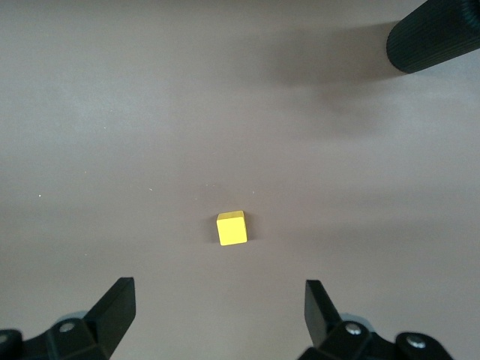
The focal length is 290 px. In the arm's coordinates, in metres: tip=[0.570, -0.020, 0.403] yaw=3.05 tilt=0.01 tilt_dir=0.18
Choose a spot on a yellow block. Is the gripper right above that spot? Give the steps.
Yellow block: pixel (230, 223)
Going straight down, the gripper lands at: (237, 187)
Gap right in the picture ≈ -0.012 m
Gap up in the picture ≈ -0.059 m
Picture right, in the arm's axes = (cos(yaw), sin(yaw)) = (cos(3.05), sin(3.05)) = (-0.996, 0.091)
Picture up, in the arm's axes = (-sin(yaw), cos(yaw)) = (-0.091, -0.996)
Move = gap right * picture right + gap up * picture up = -0.012 * (-0.996, 0.091) + (-0.059) * (-0.091, -0.996) = (0.017, 0.058) m
Goal = tip + move = (0.570, -0.020) + (0.017, 0.058) = (0.587, 0.038) m
Distance to move = sqrt(0.017^2 + 0.058^2) = 0.060 m
Lined up (within 0.02 m)? 0.060 >= 0.02, so no
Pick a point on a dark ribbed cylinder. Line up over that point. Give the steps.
Dark ribbed cylinder: pixel (440, 31)
Going straight down, the gripper lands at: (237, 187)
Gap right in the picture ≈ 0.278 m
Gap up in the picture ≈ 0.228 m
Picture right, in the arm's axes = (cos(yaw), sin(yaw)) = (cos(3.05), sin(3.05)) = (-0.996, 0.091)
Picture up, in the arm's axes = (-sin(yaw), cos(yaw)) = (-0.091, -0.996)
Move = gap right * picture right + gap up * picture up = 0.278 * (-0.996, 0.091) + 0.228 * (-0.091, -0.996) = (-0.298, -0.202) m
Goal = tip + move = (0.570, -0.020) + (-0.298, -0.202) = (0.272, -0.222) m
Distance to move = sqrt((-0.298)^2 + (-0.202)^2) = 0.360 m
Lined up before the move (within 0.02 m)? 0.360 >= 0.02, so no
